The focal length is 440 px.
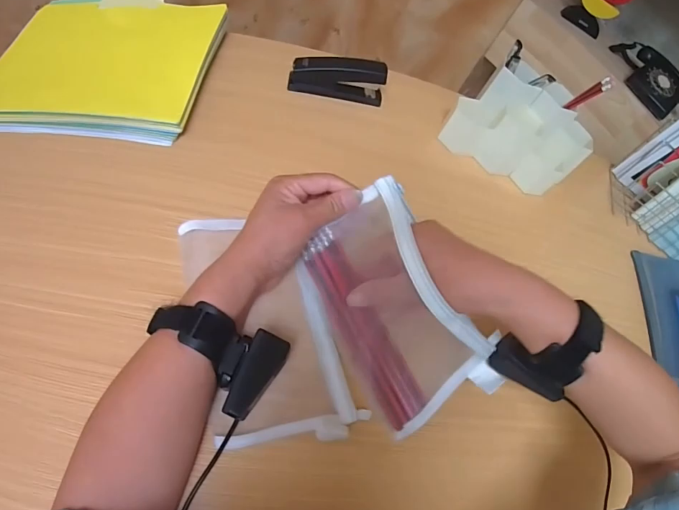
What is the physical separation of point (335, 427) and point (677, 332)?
1.720 feet

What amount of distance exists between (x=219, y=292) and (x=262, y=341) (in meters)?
0.051

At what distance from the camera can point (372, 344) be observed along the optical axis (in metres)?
0.368

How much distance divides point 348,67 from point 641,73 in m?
0.852

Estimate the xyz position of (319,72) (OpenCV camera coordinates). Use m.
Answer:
(-0.028, -0.227, 0.517)

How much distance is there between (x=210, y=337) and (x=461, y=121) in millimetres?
396

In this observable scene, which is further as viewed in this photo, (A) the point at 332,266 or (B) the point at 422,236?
(A) the point at 332,266

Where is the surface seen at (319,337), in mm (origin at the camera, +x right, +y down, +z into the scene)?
(-18, 71, 380)

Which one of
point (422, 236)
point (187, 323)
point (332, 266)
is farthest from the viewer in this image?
point (332, 266)

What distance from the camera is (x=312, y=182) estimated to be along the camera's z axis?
0.363m

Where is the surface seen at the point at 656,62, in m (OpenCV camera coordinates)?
(0.807, -0.550, 0.867)

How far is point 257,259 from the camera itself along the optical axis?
332mm

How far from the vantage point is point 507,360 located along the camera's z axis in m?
0.336

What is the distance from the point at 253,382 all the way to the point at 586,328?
0.250 m

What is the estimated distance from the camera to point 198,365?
0.294 meters

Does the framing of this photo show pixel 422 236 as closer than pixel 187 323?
No

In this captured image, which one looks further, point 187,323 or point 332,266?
point 332,266

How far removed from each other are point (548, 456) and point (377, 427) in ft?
0.630

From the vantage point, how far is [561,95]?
0.503 meters

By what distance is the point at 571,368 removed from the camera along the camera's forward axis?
28.4 centimetres

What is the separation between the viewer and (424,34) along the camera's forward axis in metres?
1.230

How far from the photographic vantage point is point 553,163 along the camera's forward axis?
21.04 inches

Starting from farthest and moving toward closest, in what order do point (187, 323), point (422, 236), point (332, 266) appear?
point (332, 266)
point (422, 236)
point (187, 323)
